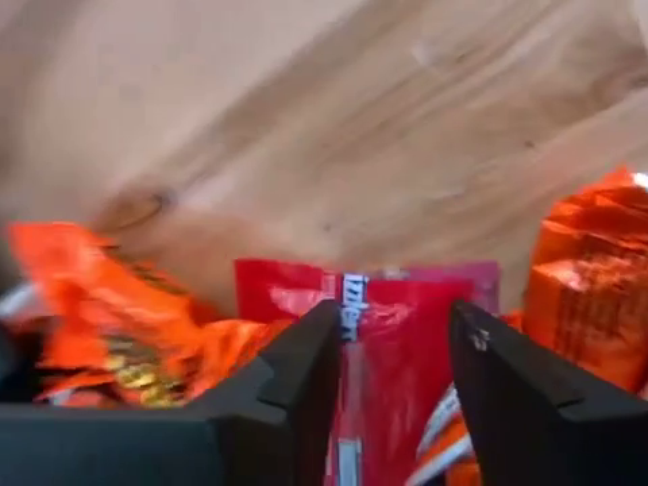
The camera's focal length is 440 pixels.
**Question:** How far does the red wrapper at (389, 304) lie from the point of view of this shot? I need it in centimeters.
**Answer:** 10.2 cm

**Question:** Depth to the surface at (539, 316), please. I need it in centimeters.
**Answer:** 8.6 cm

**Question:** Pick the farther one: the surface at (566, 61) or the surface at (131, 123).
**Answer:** the surface at (131, 123)

